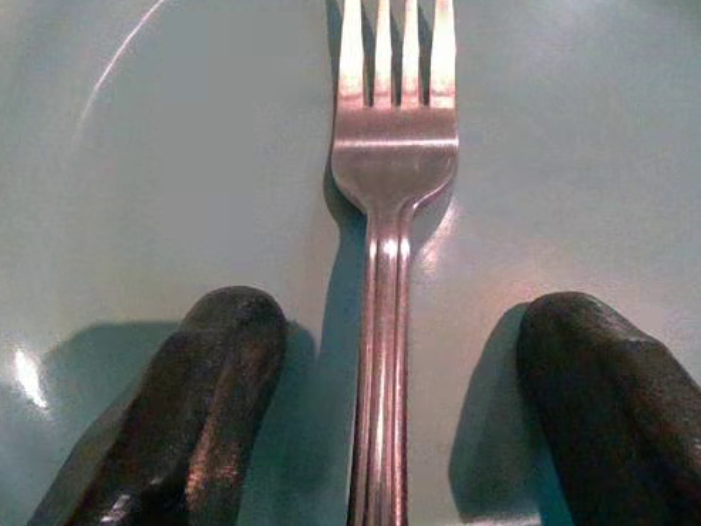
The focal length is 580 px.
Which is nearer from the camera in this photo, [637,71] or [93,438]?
[93,438]

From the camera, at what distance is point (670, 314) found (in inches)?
4.07

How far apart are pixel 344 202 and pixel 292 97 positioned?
2.6cm

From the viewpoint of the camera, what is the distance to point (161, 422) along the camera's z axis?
0.065m

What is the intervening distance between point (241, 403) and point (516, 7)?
0.096 m

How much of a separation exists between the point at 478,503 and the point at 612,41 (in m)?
0.093

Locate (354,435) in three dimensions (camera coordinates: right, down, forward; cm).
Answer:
(0.1, 2.7, 9.1)

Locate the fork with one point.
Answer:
[386, 205]

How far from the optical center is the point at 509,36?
119 mm

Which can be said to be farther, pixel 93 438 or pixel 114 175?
pixel 114 175

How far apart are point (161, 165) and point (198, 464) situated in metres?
0.070

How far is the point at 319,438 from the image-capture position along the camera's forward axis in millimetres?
98

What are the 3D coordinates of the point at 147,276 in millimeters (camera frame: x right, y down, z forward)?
(-38, 3, 110)

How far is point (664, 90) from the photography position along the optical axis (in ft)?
0.377

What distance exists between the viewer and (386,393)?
0.091 meters

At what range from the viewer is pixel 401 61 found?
0.118m

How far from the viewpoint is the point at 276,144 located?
0.383 feet
